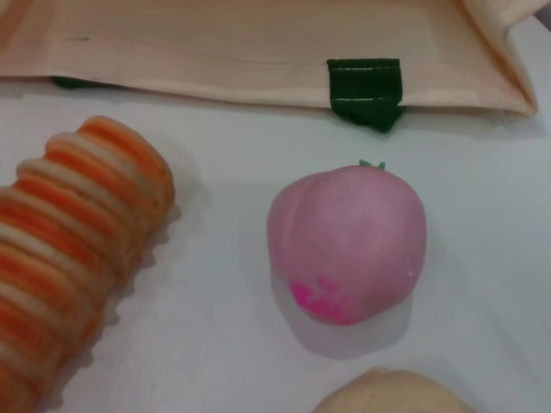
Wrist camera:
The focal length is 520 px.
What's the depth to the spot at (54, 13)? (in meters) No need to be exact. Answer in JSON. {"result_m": 0.28}
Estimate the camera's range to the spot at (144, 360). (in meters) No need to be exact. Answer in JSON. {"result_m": 0.20}
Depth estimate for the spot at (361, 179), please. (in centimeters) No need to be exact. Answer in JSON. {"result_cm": 18}
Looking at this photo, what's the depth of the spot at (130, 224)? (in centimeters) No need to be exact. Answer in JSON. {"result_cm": 20}
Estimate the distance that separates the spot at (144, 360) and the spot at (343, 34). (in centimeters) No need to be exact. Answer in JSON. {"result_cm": 20}
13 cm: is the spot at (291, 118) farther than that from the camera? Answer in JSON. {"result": true}
